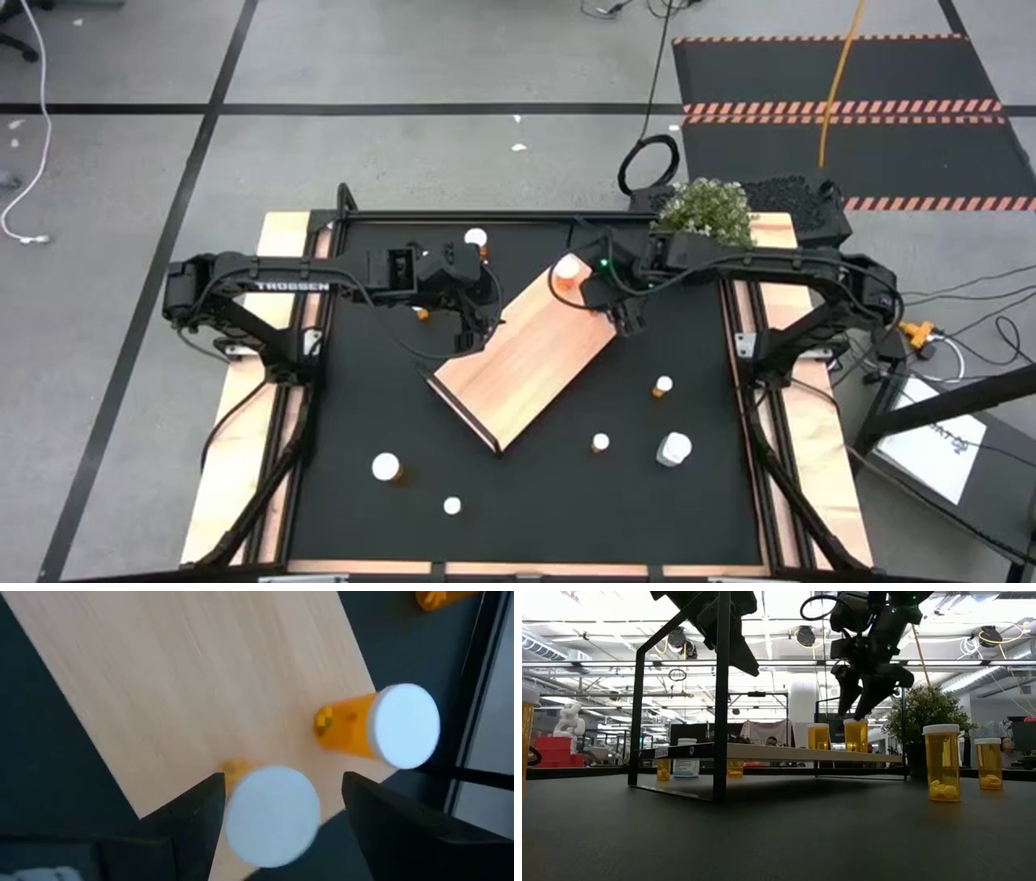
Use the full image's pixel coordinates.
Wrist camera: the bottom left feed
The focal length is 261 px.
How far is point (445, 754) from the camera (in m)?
0.293
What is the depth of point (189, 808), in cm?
7.2
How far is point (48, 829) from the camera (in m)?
0.181
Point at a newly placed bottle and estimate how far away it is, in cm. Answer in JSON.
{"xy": [271, 812], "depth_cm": 11.2}
